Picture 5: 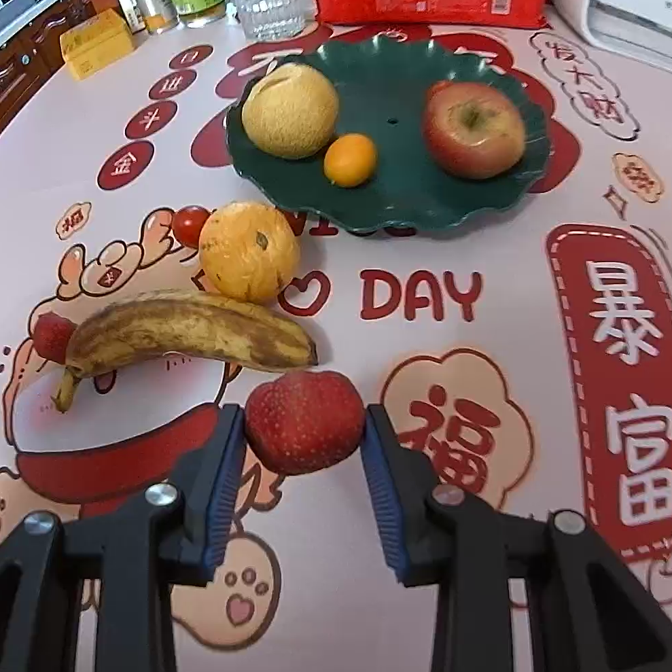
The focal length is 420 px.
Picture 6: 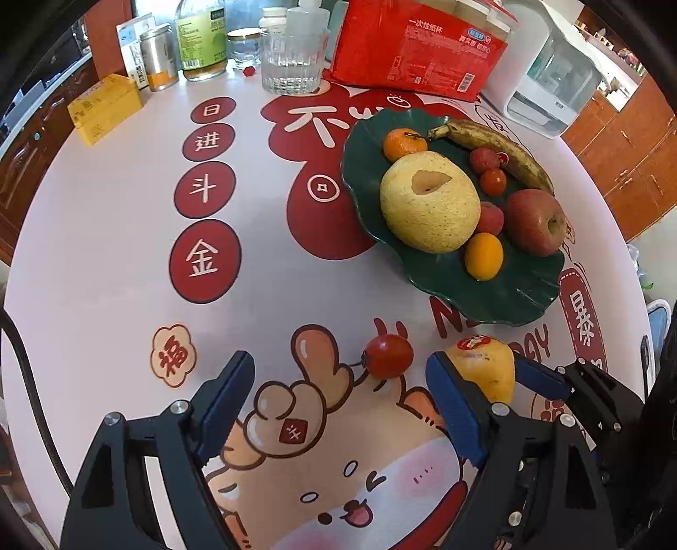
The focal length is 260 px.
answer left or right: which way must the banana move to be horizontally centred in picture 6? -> left
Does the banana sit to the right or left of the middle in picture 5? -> left
